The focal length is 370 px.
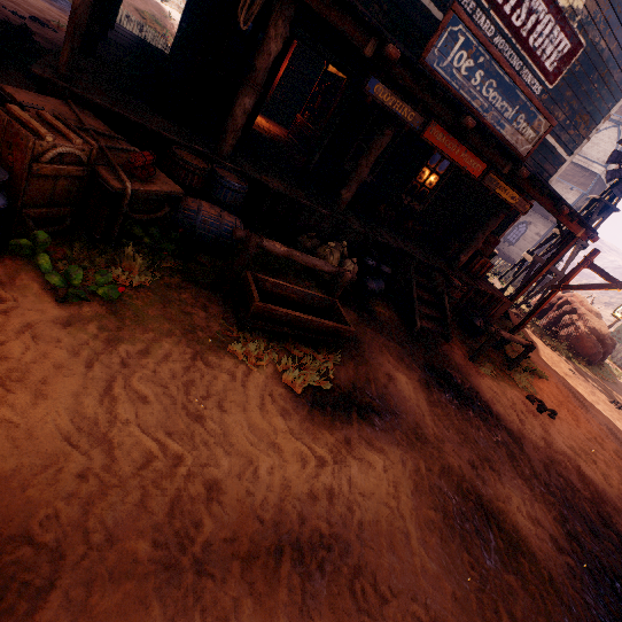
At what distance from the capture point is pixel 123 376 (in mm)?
3111

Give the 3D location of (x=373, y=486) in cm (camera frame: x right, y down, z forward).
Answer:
(62, 173, 367)

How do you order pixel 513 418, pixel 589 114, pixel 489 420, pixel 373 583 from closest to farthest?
pixel 373 583, pixel 489 420, pixel 513 418, pixel 589 114

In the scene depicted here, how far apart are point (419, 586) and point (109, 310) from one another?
3.70m

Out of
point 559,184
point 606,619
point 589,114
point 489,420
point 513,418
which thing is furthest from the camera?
point 559,184

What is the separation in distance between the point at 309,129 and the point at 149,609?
39.0 feet

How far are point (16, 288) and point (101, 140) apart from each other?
2.05 m

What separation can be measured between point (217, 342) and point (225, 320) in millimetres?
456

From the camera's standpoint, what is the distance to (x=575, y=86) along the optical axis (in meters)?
9.19

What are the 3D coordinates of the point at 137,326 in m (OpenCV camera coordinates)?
(-1.70, 0.15, 3.61)

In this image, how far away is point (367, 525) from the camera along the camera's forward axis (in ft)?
10.8

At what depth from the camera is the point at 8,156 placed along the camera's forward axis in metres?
3.23

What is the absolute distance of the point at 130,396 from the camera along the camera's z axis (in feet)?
9.86

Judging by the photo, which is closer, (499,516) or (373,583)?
(373,583)

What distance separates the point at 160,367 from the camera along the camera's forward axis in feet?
11.0

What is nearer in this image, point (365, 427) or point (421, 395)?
point (365, 427)

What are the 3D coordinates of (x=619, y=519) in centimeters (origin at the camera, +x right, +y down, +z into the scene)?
(507, 342, 605)

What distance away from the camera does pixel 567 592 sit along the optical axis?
13.2 ft

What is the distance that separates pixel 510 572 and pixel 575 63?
36.0ft

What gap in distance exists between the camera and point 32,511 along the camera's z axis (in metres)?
2.12

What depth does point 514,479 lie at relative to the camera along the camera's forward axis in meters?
5.24

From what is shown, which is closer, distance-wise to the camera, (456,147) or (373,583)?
(373,583)

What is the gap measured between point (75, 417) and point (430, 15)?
29.5 ft
